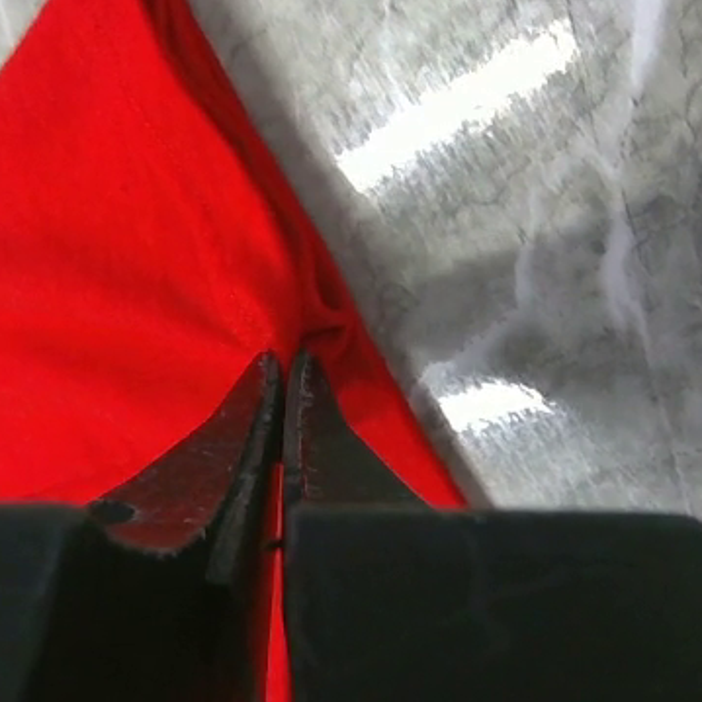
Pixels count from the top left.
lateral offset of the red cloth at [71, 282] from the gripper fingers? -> Just about 2.2 inches left.
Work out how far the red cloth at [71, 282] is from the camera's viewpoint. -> Roughly 7.6 inches from the viewpoint.
